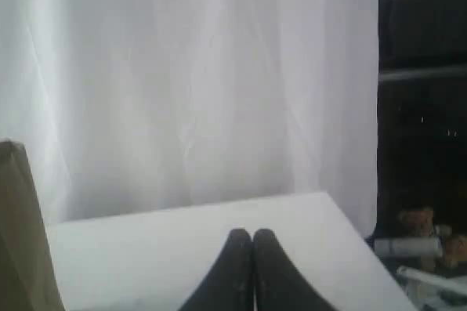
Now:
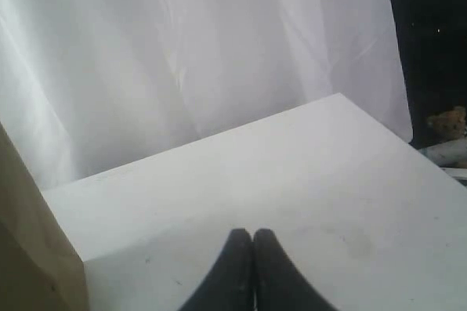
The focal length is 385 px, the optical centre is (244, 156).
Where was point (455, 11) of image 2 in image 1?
[436, 119]
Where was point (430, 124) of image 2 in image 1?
[400, 218]
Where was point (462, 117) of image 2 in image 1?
[430, 218]
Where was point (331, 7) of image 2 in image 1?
[329, 114]
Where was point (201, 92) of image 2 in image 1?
[202, 163]
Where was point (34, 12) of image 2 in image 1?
[70, 68]
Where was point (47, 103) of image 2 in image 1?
[58, 146]
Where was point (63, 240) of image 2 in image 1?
[57, 293]
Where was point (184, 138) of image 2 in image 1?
[177, 199]
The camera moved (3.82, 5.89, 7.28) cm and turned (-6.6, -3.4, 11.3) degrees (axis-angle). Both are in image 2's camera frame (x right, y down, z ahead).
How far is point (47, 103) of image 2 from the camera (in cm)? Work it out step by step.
In image 1: (58, 146)
Lens distortion: small
Without the rotation = (58, 146) rotated by (6.6, 3.4, -11.3) degrees = (82, 136)
Shift in x = 82 - 47 = 35 px
Pixels from centre = 82 - 244 = -162 px
Depth = (focal length · move right - pixels from centre · move ahead) / shift = (385 · 3.82 - (-162) · 7.28) / 35 = (1470.7 - (-1179.36)) / 35 = 2650.06 / 35 = 75.7 cm
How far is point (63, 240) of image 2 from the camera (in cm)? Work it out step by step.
In image 1: (57, 293)
Lens distortion: small
Without the rotation = (57, 293) rotated by (6.6, 3.4, -11.3) degrees = (115, 272)
Shift in x = 115 - 63 = 52 px
Pixels from centre = 115 - 244 = -129 px
Depth = (focal length · move right - pixels from centre · move ahead) / shift = (385 · 3.82 - (-129) · 7.28) / 52 = (1470.7 - (-939.12)) / 52 = 2409.82 / 52 = 46.3 cm
